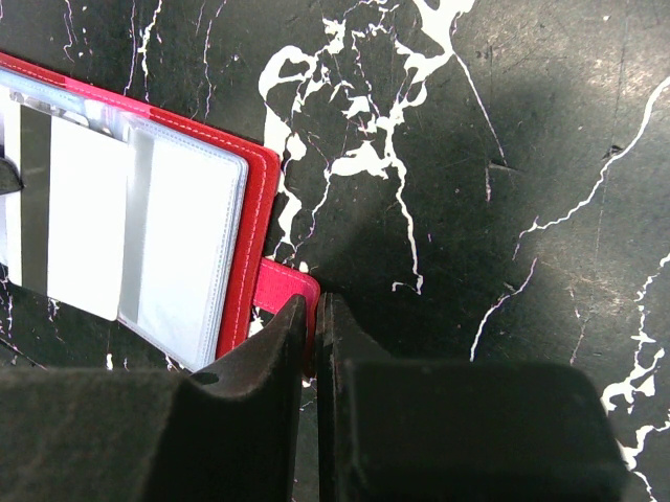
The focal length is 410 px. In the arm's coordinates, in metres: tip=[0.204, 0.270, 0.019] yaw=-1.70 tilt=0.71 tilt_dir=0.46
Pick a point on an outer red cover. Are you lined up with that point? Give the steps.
Outer red cover: pixel (262, 159)
Where the gripper would land, going straight down: (316, 298)
Gap right in the picture: about -0.019 m
Gap up in the picture: about 0.049 m
Picture right, in the arm's axes = (cos(yaw), sin(yaw)) = (cos(-1.70), sin(-1.70)) = (-0.129, -0.992)
Picture up, in the arm's axes = (-sin(yaw), cos(yaw)) = (0.992, -0.129)
Move = gap right * picture right + gap up * picture up = -0.019 * (-0.129, -0.992) + 0.049 * (0.992, -0.129) = (0.051, 0.013) m
Goal = tip + move = (0.204, 0.270) + (0.051, 0.013) = (0.255, 0.283) m
Length of the move = sqrt(0.051^2 + 0.013^2) = 0.053 m
Lined up (within 0.02 m)? 0.053 >= 0.02, so no
